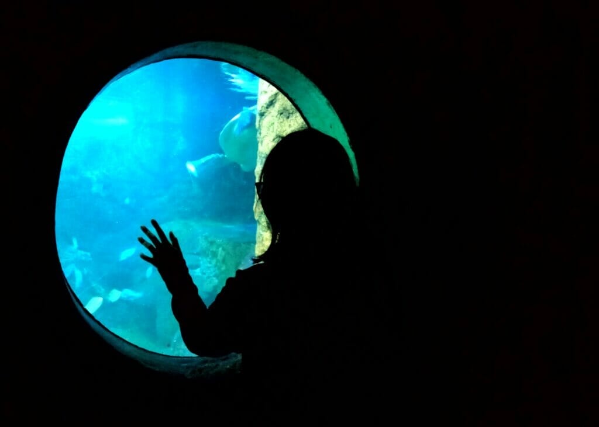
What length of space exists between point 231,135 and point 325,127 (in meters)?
14.0

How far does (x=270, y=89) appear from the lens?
769cm

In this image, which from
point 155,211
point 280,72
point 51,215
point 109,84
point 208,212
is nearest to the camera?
point 51,215

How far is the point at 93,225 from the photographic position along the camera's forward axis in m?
25.5

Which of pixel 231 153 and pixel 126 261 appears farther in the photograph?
pixel 126 261

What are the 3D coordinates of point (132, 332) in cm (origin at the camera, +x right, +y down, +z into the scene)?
(-885, 633, 1895)

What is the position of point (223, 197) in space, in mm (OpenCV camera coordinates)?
(-3940, -821, 18594)

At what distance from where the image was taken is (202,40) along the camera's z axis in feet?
5.53

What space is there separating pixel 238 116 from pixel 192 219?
7.24 metres

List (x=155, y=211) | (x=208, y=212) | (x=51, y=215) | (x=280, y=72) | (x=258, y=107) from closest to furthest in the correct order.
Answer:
(x=51, y=215) → (x=280, y=72) → (x=258, y=107) → (x=208, y=212) → (x=155, y=211)

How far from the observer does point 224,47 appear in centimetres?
181

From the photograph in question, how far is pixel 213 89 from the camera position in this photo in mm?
28250

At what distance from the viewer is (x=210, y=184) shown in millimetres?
18953

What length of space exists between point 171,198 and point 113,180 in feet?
29.5

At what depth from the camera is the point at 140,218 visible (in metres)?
27.0

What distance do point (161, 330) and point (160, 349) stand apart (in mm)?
920

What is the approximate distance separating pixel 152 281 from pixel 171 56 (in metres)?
20.3

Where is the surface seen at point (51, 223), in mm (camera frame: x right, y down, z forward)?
(-984, 39, 1420)

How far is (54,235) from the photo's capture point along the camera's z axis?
1.45 meters

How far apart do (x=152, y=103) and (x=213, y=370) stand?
31889mm

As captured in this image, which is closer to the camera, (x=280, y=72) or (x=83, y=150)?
(x=280, y=72)

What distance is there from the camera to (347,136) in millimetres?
1867

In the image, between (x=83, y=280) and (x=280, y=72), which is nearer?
(x=280, y=72)
